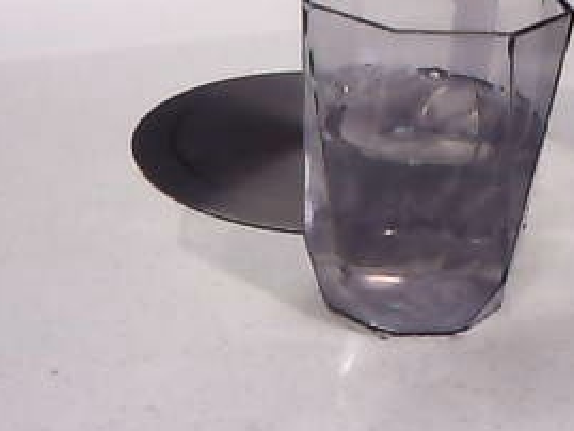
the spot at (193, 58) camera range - 52.1 cm
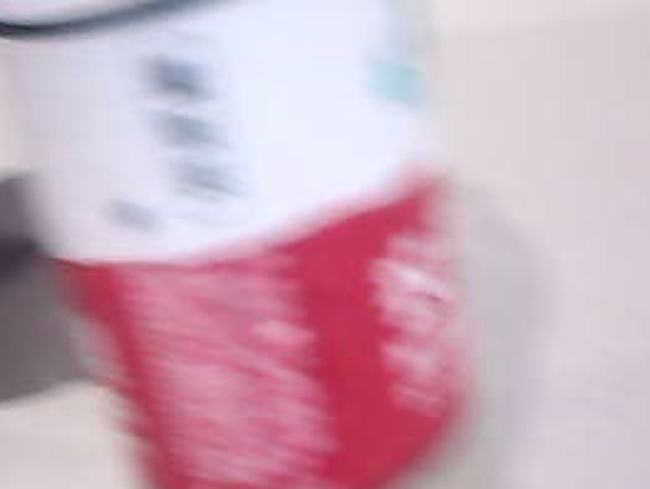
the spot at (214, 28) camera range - 14.3 cm
